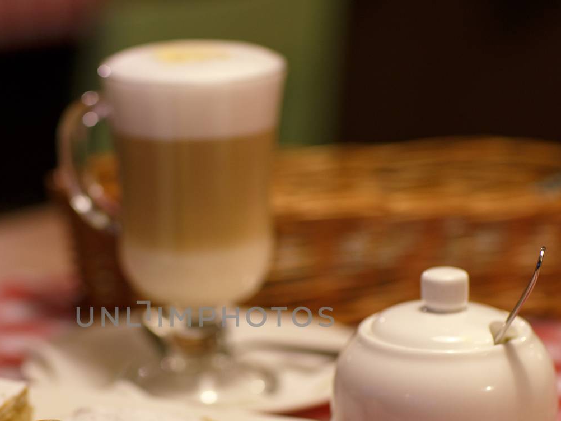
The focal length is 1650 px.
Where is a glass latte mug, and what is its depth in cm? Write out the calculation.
Position in the image: (185, 197)
Edge pixels: (174, 43), (201, 401)
Apparent span = sqrt((201 - 174)^2 + (401 - 43)^2) = 359 px
Actual span ≈ 15.3 cm
Depth = focal length * actual span / apparent span = 1650 * 15.3 / 359 = 70.3 cm
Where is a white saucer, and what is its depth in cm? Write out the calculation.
Position in the image: (243, 339)
Edge pixels: (28, 357), (334, 360)
Apparent span = sqrt((334 - 28)^2 + (360 - 357)^2) = 306 px
Actual span ≈ 13.8 cm
Depth = focal length * actual span / apparent span = 1650 * 13.8 / 306 = 74.4 cm
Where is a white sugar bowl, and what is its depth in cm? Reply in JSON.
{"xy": [443, 420], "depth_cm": 55.4}
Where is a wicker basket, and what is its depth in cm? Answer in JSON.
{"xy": [425, 227], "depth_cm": 77.3}
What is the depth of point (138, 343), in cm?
76.3
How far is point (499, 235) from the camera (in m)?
0.780
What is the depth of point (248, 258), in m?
0.719
